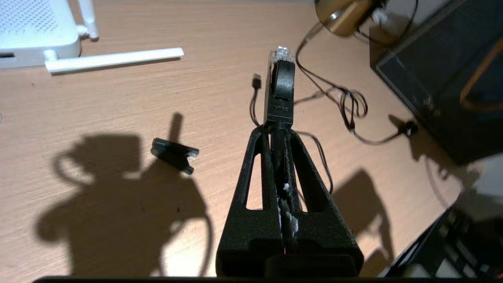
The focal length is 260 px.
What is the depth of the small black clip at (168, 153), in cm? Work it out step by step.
True size ≈ 5.2 cm
Edges: (151, 148), (187, 160)
Apparent size = √((187 − 151)² + (160 − 148)²) = 38 px
Depth = focal length × true size ÷ apparent size = 260 × 5.2 ÷ 38 = 35.6 cm
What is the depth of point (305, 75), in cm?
55.9
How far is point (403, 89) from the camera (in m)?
0.606
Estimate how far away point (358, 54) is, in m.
0.660
